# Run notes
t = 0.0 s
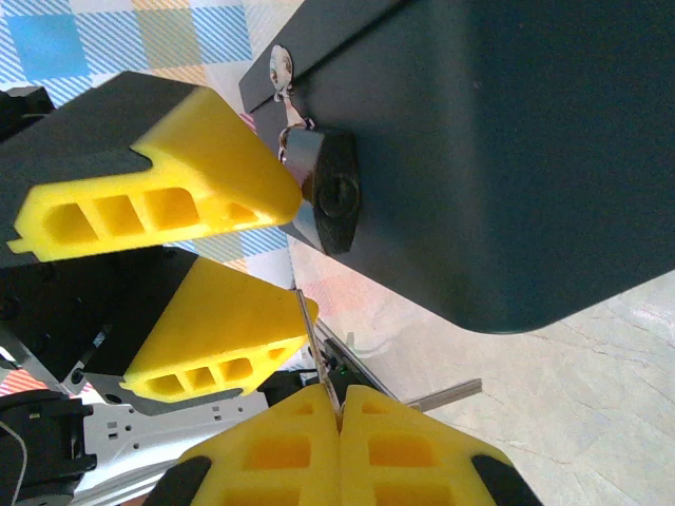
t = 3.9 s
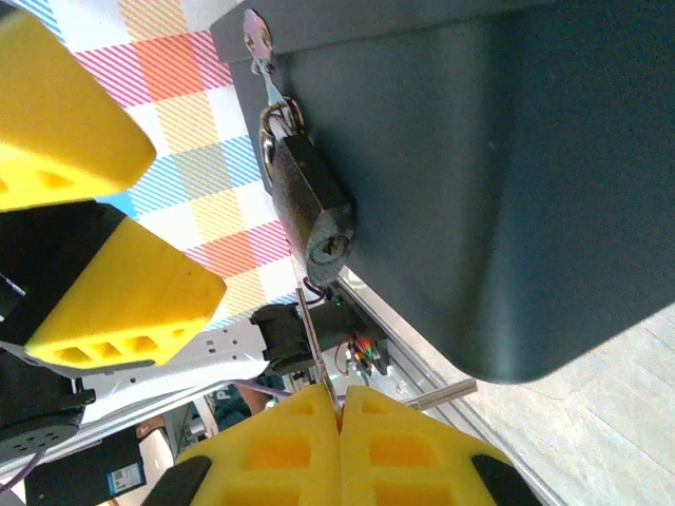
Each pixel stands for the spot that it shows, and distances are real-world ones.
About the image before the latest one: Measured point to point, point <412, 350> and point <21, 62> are 691 mm apart.
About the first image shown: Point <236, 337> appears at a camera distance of 135 mm.
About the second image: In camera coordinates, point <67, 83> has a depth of 82 mm.
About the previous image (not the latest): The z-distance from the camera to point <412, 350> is 391 mm.
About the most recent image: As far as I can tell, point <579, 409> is 233 mm from the camera.
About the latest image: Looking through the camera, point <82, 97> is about 83 mm away.
